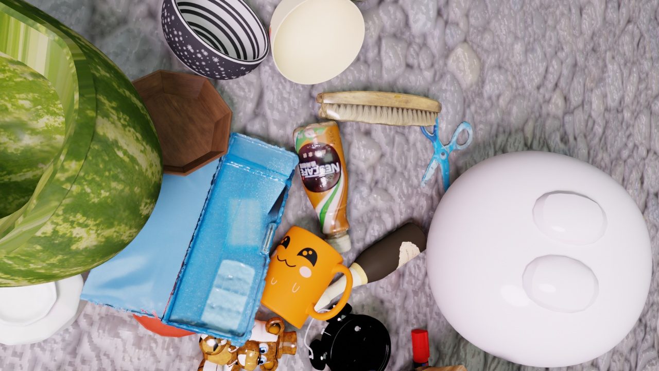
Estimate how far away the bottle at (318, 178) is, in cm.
60.1
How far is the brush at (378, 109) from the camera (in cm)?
64.2
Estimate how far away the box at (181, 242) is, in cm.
51.9
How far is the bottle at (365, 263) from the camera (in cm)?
63.0
